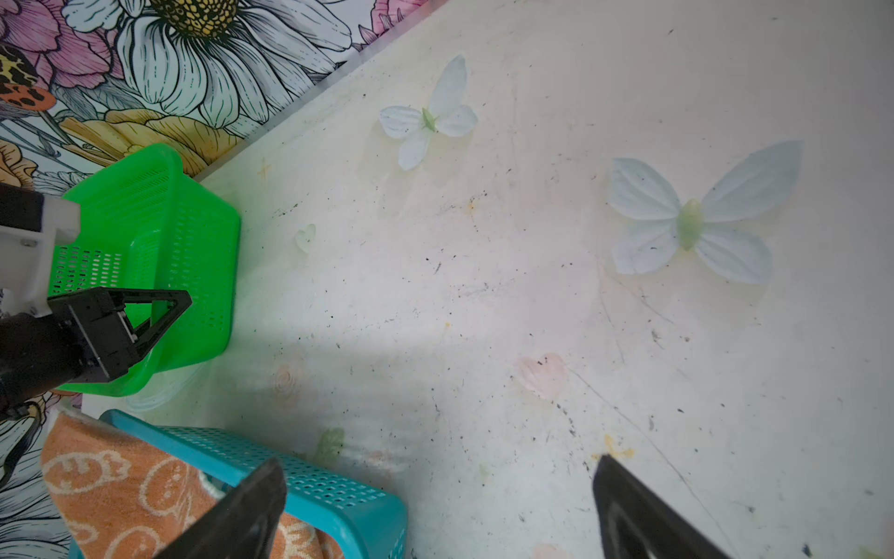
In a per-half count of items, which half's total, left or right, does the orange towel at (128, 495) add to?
Left
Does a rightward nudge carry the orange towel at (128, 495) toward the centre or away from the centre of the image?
Toward the centre
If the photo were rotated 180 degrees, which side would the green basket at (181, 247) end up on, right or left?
Right
